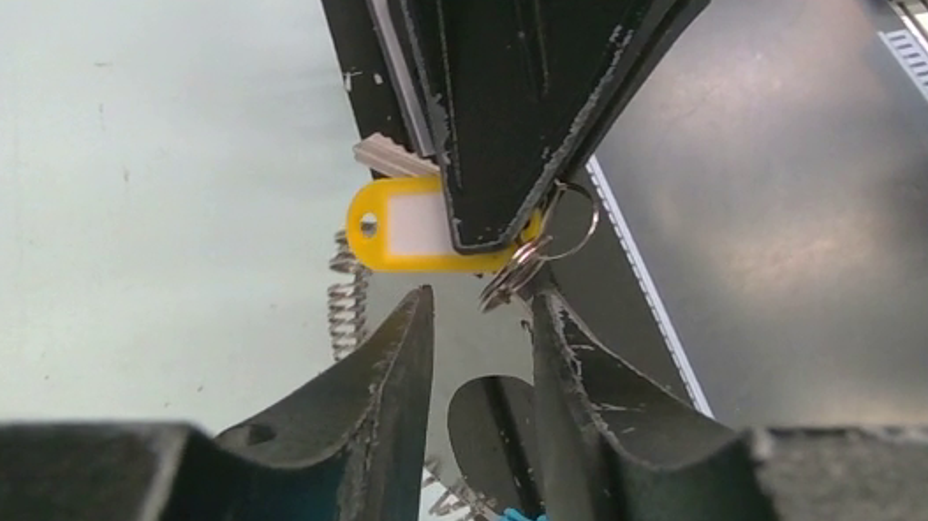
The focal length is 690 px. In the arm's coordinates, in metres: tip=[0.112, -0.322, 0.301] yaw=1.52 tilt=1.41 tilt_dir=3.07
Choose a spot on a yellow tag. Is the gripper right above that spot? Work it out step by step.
Yellow tag: at (398, 231)
Where the gripper would land: (423, 500)
Offset right in the image ≈ -0.019 m
Offset up in the image ≈ 0.017 m
Image right, in the arm's axes = (cos(yaw), sin(yaw)) = (cos(1.52), sin(1.52)) = (0.051, 0.999)
Image up, in the arm's axes = (-sin(yaw), cos(yaw)) = (-0.999, 0.051)
Move = offset right × image right + offset up × image up = -0.019 × (0.051, 0.999) + 0.017 × (-0.999, 0.051) = (-0.018, -0.018) m
Target = tip + move = (0.112, -0.322) + (-0.018, -0.018) = (0.094, -0.340) m
Length of the move = √((-0.018)² + (-0.018)²) = 0.025 m
Lined up (within 0.02 m)? 0.025 ≥ 0.02, so no
